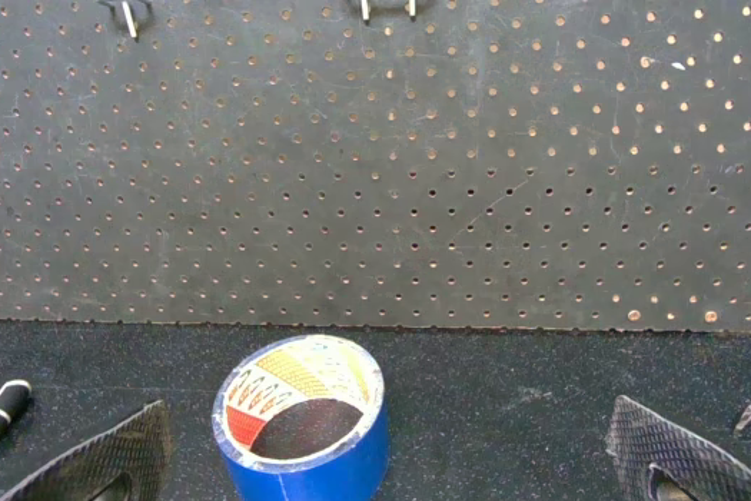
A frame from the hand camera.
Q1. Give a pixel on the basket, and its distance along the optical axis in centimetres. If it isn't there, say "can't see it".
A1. can't see it

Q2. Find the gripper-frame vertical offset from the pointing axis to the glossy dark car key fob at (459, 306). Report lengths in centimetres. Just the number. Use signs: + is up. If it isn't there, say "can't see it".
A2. can't see it

Q3. Locate the tape roll and estimate the distance from the camera (centimetres). If it isn't there, say "can't see it".
A3. (311, 480), 20.9 cm

